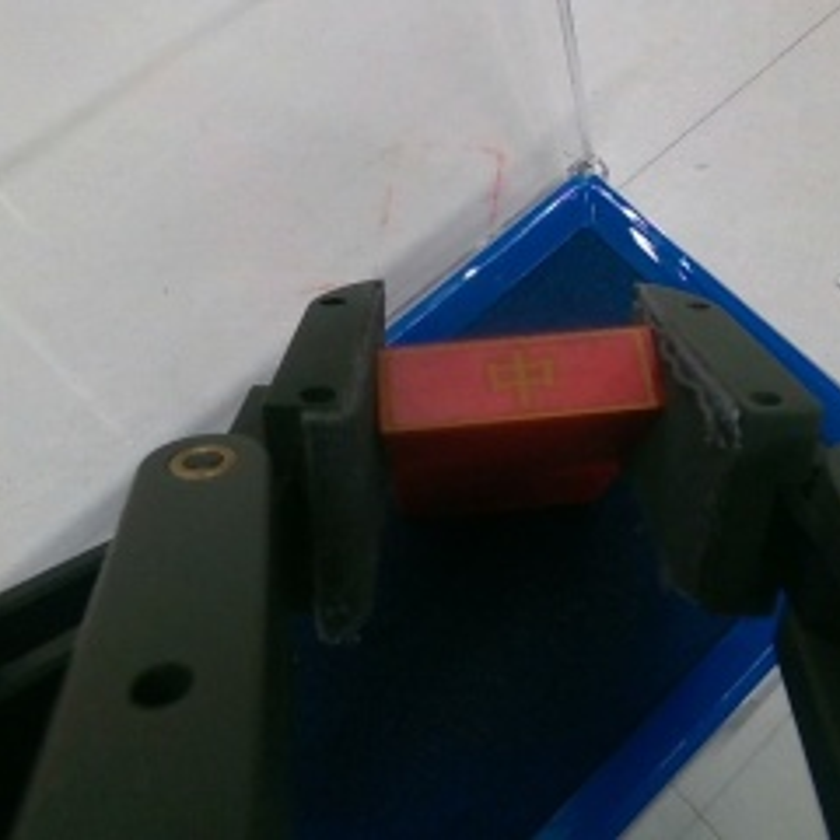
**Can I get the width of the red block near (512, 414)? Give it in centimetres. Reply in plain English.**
The true width of the red block near (512, 414) is 3.4 cm.

